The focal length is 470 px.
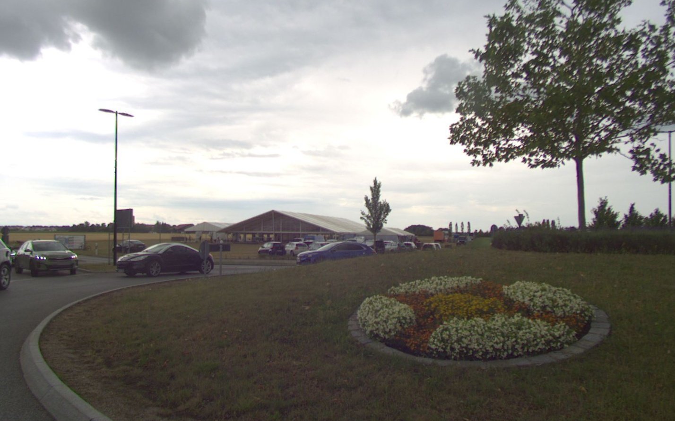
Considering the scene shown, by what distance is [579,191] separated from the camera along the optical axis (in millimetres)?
12179

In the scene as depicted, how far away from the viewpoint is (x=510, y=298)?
586 cm

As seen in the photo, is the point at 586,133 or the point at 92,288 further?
the point at 92,288

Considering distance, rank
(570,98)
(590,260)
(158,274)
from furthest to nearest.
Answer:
(158,274), (570,98), (590,260)

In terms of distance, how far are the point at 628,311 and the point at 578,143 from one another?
7.83 metres

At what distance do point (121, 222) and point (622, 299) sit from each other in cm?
2409

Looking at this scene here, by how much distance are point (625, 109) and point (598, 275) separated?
5.12 meters

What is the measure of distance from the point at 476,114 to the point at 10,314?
11.4m

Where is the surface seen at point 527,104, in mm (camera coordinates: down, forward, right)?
(-2618, 12584, 4773)

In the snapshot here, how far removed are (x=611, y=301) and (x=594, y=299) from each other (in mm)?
167

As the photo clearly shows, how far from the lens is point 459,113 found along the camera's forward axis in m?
12.2

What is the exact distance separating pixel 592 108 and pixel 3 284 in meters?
16.6

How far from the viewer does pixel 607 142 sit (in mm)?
12073

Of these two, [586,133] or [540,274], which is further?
[586,133]

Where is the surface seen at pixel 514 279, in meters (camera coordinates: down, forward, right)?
(1.01, 7.38, 2.63)

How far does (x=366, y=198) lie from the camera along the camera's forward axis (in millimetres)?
33230

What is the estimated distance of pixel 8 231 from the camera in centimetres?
3287

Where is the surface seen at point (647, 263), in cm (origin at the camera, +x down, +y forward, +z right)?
(87, 855, 518)

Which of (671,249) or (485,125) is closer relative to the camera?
(671,249)

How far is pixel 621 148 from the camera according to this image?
11204mm

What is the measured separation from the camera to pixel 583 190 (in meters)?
12.2

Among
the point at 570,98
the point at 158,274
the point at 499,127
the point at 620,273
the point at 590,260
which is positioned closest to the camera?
the point at 620,273

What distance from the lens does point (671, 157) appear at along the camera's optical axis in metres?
10.4
